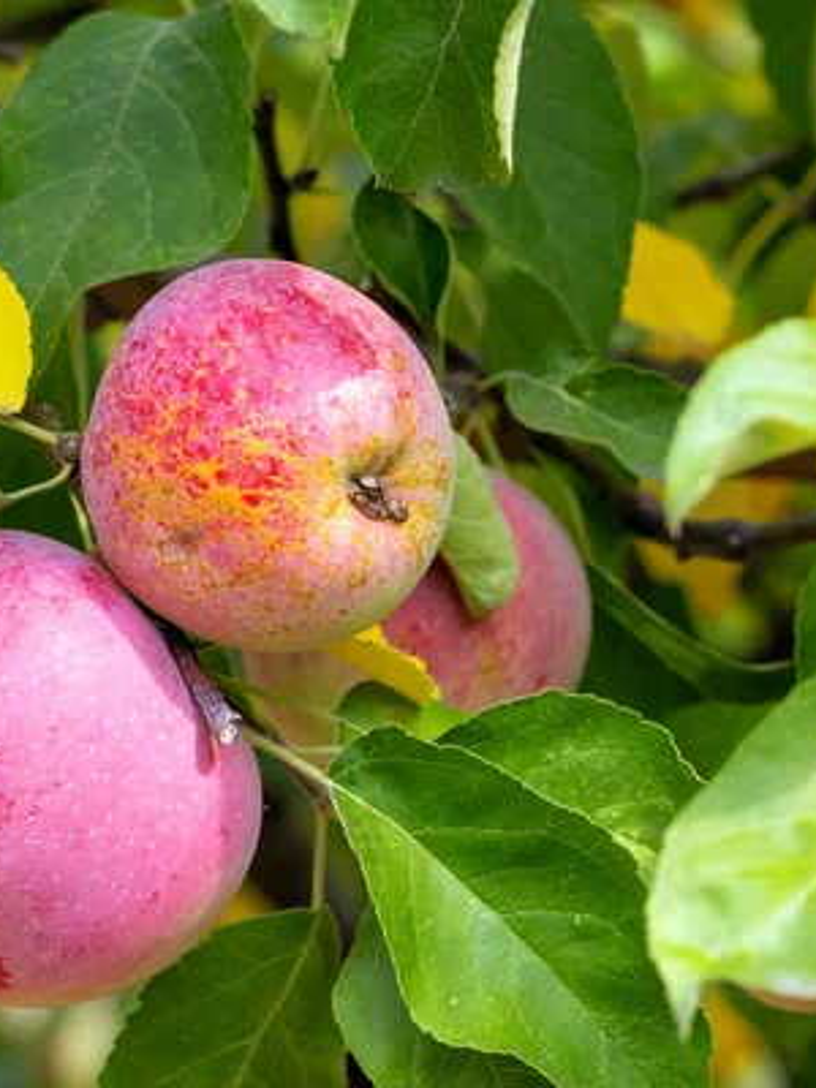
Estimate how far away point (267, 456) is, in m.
0.709
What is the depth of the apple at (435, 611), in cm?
77.5
